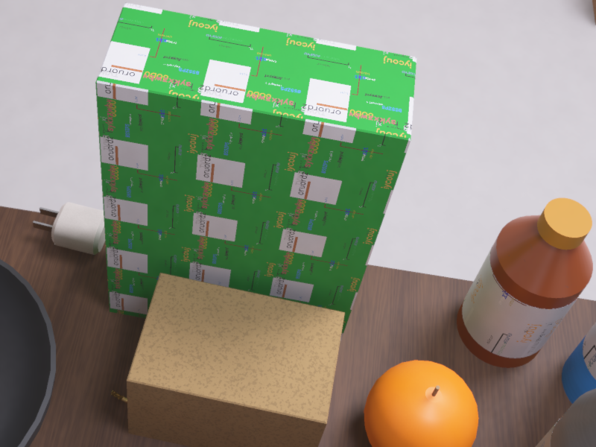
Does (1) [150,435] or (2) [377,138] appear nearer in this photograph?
(2) [377,138]

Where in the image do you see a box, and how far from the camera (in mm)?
(232, 368), 547 mm

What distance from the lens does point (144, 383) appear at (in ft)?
1.754

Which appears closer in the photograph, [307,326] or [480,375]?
[307,326]

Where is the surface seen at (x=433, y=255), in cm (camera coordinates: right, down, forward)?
(23.2, 5.4, 160.2)

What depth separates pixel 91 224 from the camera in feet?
2.153

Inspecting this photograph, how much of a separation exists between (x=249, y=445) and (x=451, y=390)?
0.129m

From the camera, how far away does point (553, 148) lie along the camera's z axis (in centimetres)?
178.6

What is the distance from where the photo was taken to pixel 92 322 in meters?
0.638

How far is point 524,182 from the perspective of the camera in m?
1.725

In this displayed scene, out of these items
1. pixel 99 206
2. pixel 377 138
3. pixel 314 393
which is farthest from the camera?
pixel 99 206

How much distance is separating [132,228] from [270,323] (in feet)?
0.331

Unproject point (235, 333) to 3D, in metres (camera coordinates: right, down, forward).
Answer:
(-0.038, 0.066, 0.561)

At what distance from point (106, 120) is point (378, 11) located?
60.57 inches

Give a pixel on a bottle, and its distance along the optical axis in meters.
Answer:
(527,284), 0.584 meters

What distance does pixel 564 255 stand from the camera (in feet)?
1.885

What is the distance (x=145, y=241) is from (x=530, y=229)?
23.9cm

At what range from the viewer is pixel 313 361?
55.7 centimetres

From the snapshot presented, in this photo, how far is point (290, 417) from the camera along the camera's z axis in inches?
21.14
